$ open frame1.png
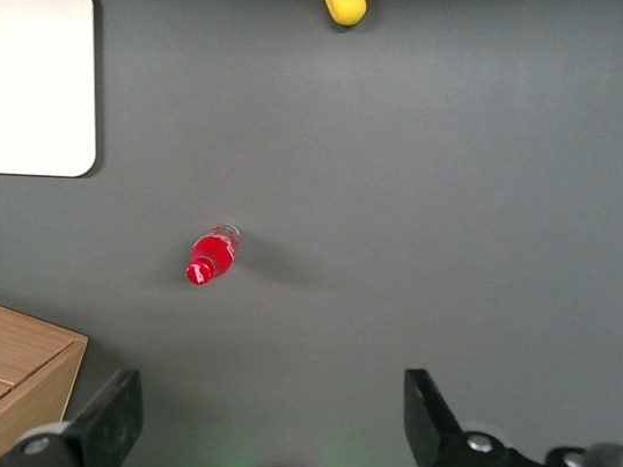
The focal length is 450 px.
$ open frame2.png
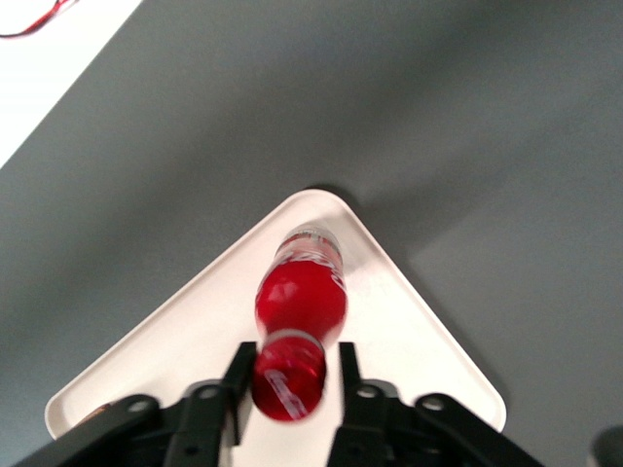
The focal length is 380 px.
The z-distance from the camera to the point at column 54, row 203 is 32.6 centimeters.
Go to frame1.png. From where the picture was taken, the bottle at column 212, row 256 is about 51.2 centimeters away.
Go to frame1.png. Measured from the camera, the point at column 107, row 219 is 63.2 centimeters away.
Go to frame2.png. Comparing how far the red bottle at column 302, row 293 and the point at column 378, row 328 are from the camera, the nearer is the red bottle at column 302, row 293.
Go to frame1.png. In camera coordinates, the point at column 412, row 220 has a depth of 66.1 centimeters.
